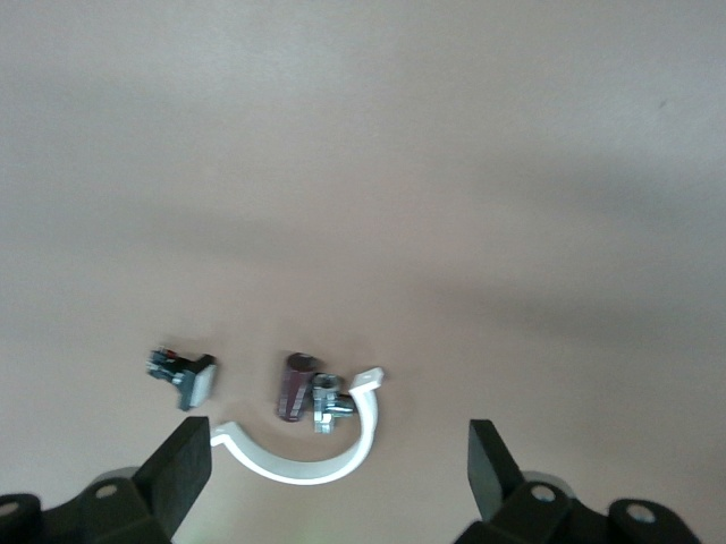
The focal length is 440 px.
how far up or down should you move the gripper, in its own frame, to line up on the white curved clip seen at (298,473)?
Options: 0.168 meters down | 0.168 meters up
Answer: 0.168 meters down
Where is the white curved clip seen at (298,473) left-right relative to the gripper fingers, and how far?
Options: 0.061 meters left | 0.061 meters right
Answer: 0.061 meters left
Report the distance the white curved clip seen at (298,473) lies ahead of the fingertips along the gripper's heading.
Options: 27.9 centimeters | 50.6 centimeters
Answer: 27.9 centimeters
